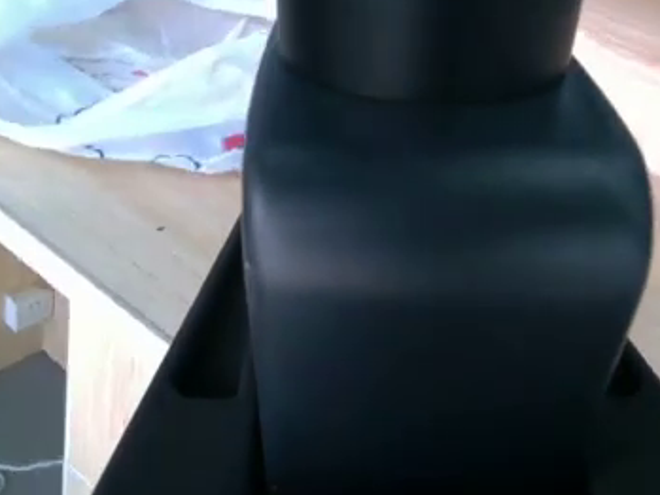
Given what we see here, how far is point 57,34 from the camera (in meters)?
0.502

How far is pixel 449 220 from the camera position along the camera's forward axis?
0.184 ft

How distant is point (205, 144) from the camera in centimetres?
40.8

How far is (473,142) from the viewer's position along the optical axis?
0.058 metres

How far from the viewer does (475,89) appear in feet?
0.199

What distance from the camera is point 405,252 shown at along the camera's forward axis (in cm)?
5.7

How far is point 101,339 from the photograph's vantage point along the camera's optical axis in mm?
313

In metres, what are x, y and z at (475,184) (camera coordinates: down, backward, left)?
(-0.006, -0.056, -0.013)

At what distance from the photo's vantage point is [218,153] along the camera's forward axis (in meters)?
0.412

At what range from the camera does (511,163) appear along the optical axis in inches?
2.25
